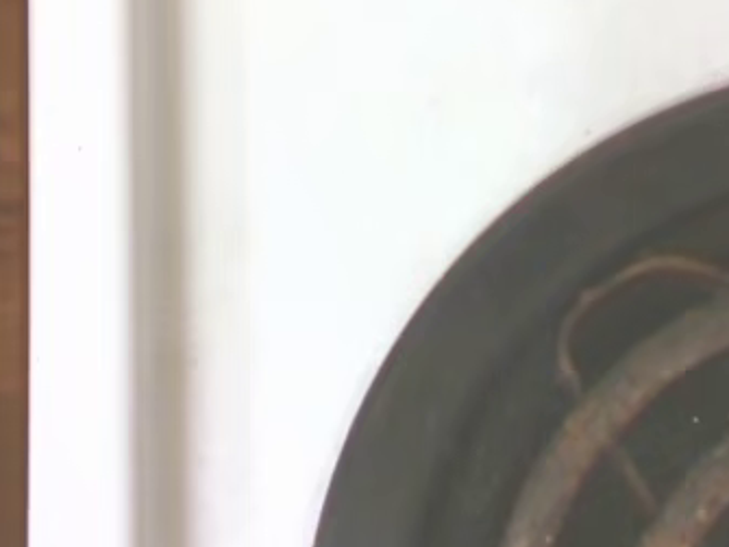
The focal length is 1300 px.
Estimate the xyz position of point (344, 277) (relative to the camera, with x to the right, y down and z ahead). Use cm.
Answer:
(-0.3, 0.1, 22.7)

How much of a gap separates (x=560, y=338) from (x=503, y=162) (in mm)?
32

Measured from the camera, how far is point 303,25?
226 millimetres

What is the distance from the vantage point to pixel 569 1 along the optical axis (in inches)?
8.75

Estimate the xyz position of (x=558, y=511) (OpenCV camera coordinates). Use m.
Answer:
(0.033, 0.040, 0.223)

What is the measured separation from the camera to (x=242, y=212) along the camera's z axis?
0.228 m

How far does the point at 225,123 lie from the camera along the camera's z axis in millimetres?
228

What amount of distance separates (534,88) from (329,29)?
3.7 centimetres

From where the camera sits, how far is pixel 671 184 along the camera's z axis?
0.220 m

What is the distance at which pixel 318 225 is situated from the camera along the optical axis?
0.746 ft

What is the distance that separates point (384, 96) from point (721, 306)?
6.8 cm

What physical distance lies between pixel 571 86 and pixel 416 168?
30 millimetres

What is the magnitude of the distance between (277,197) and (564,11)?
0.059m

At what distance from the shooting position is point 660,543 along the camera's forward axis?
223 mm

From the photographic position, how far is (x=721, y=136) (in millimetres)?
219

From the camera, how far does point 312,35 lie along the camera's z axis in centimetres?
22.6

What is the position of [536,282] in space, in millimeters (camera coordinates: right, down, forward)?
(29, 2, 223)
